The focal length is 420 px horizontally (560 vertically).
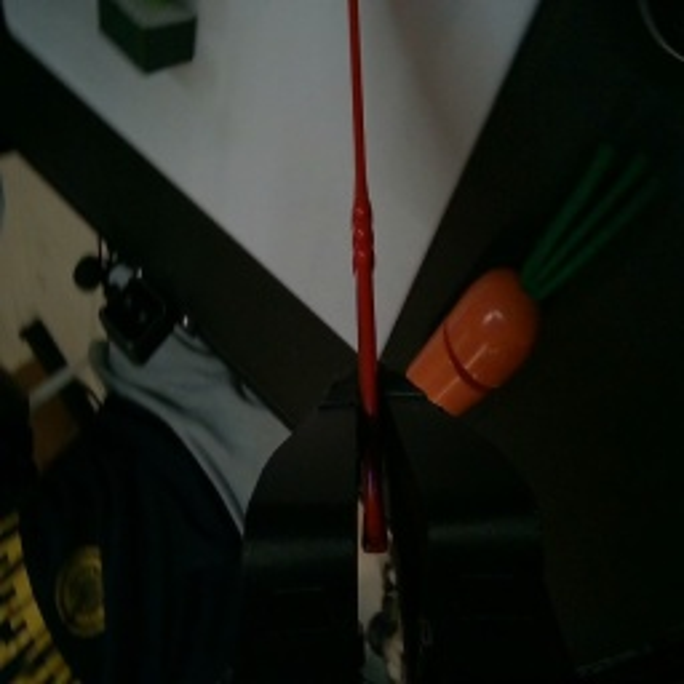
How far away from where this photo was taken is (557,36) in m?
0.139

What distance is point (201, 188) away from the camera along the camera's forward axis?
0.820 feet

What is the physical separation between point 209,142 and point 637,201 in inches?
8.04

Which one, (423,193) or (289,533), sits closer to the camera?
(289,533)

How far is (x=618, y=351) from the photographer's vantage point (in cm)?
17.1

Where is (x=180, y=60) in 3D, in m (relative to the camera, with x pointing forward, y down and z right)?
(0.214, -0.110, -0.085)

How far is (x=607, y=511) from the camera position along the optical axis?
20.5 centimetres

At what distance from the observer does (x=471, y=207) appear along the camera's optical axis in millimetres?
176

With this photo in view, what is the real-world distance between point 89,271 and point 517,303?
1.095 feet

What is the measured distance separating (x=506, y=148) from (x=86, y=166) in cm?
28.8

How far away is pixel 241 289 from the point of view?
0.272 m

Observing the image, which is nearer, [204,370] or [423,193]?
[423,193]

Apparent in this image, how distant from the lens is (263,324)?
0.906ft

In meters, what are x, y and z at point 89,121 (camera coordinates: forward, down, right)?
(0.276, -0.111, -0.171)

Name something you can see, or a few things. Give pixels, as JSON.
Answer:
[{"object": "carrot", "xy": [484, 343]}]

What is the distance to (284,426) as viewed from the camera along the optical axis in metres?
0.313

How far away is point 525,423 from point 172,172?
231 mm

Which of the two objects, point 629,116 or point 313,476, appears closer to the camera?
point 313,476
